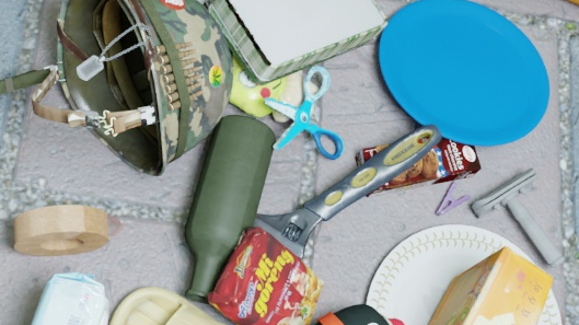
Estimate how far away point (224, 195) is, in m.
1.058
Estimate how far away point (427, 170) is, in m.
1.184
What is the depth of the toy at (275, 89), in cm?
117.4
